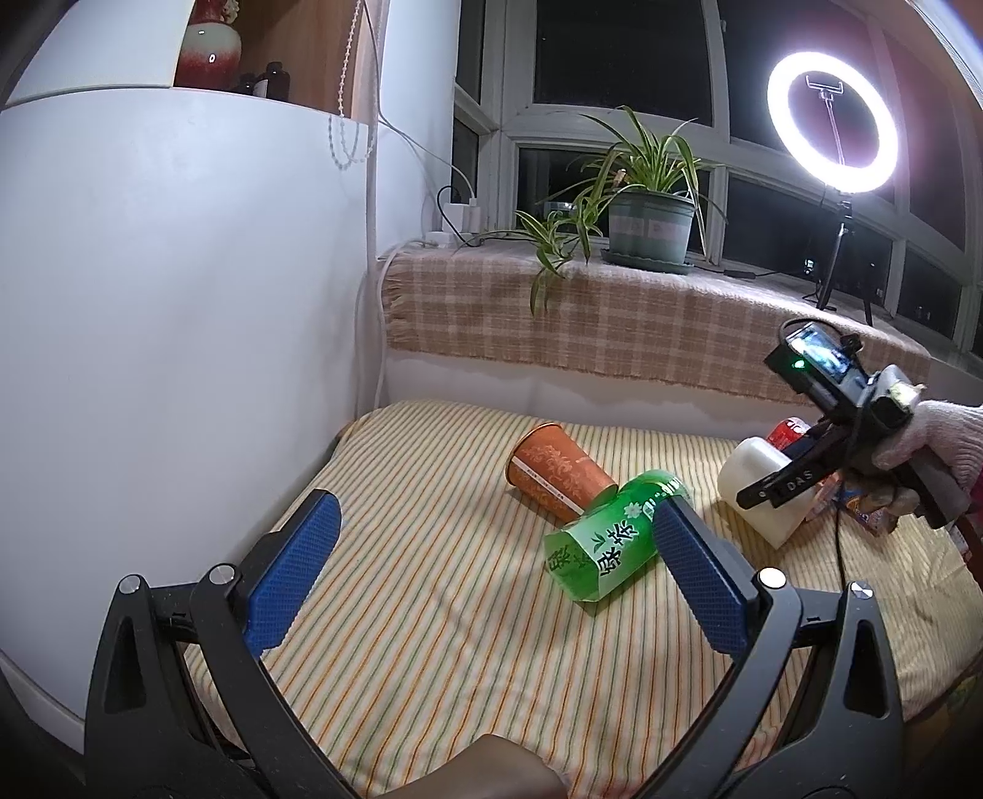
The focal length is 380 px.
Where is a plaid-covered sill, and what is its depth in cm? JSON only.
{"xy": [615, 320], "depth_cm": 43.6}
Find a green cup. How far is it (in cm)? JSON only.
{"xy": [606, 544], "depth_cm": 22.4}
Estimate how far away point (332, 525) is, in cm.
9.9
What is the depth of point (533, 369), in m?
0.492
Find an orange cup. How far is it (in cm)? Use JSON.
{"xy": [556, 471], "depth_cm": 30.2}
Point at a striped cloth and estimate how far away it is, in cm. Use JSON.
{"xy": [430, 615], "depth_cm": 22.5}
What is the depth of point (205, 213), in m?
0.214
